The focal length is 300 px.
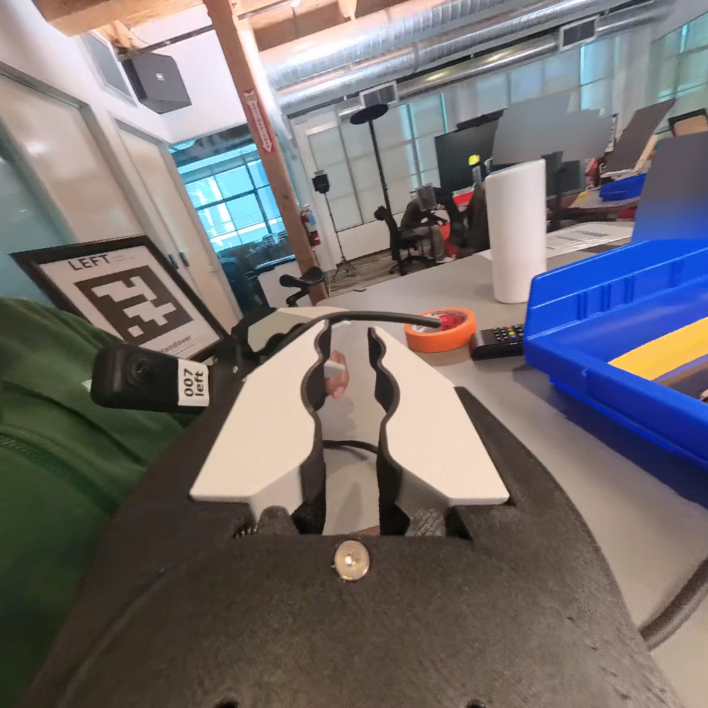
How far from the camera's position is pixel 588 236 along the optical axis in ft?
2.21

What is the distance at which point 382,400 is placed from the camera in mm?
110

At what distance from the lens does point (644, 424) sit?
7.17 inches

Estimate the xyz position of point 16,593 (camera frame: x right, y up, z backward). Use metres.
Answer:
(-0.179, -0.127, -0.158)

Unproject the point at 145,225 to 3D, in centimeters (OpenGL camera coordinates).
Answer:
(-195.9, 121.0, -280.7)

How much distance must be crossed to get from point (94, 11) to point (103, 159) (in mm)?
987

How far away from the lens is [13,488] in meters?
0.18

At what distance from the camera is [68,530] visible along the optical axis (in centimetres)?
18.8

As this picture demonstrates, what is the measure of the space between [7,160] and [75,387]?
8.870 ft

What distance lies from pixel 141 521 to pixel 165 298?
73.0 cm

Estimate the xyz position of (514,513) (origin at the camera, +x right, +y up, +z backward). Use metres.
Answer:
(0.033, -0.033, -0.062)

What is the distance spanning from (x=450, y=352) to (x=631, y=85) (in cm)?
771.5

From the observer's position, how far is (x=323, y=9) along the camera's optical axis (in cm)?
377.8

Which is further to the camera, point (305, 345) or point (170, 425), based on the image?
point (170, 425)

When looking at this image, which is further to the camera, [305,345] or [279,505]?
[305,345]

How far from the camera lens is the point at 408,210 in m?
3.97

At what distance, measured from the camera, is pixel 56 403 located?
23.4cm

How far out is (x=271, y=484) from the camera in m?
0.07

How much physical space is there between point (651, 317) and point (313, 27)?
5.66m

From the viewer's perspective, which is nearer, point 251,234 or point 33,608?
point 33,608

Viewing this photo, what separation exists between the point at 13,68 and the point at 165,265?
2.59m

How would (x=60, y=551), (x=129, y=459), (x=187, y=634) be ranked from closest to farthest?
(x=187, y=634) → (x=60, y=551) → (x=129, y=459)

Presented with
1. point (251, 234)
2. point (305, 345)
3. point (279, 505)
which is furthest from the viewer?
point (251, 234)
